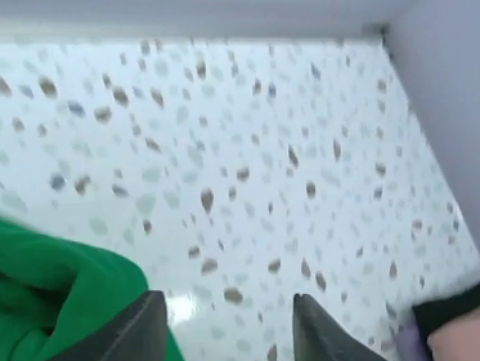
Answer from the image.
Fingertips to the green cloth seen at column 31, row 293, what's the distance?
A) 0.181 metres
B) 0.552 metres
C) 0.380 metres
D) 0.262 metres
D)
